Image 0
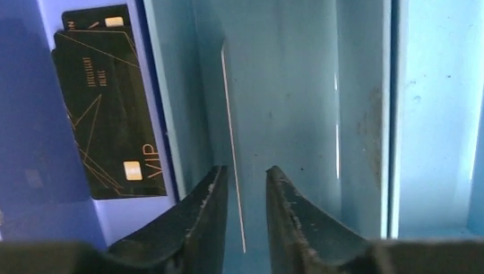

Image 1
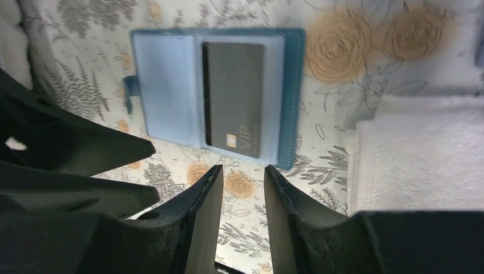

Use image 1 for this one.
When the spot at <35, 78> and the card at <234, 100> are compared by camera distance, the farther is the spot at <35, 78>.
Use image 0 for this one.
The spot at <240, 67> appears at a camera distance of 19 centimeters.
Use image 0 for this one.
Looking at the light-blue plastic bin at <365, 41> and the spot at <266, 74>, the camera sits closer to the light-blue plastic bin at <365, 41>.
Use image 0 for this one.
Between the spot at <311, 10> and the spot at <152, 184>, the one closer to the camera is the spot at <311, 10>.
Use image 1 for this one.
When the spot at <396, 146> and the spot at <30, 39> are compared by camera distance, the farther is the spot at <30, 39>.
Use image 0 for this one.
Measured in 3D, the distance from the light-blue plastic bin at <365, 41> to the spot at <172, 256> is 11 centimeters.
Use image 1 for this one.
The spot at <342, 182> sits 19 centimeters from the camera.
